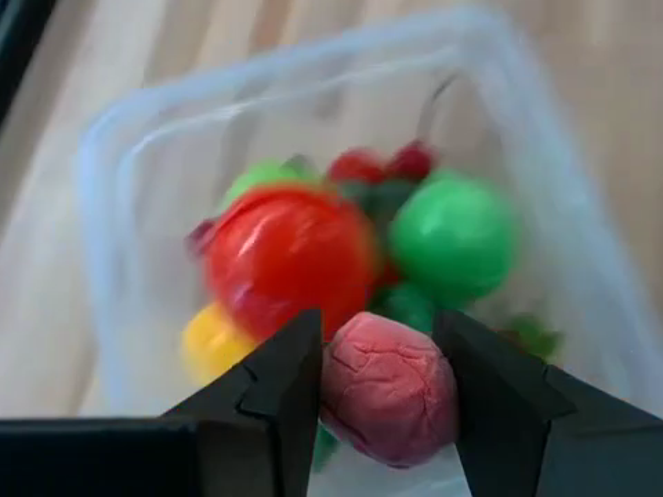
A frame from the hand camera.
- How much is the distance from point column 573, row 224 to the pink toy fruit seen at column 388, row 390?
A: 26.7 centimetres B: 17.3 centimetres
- B
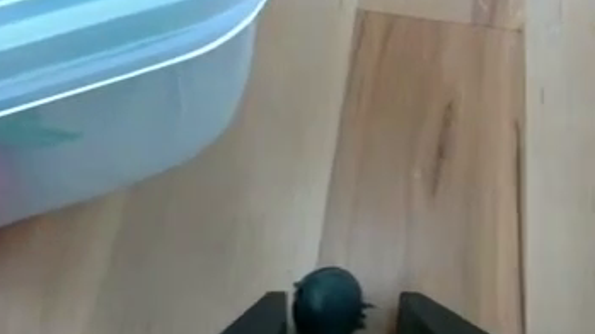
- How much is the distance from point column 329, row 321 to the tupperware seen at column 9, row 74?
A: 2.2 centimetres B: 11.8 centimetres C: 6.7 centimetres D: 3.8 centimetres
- C
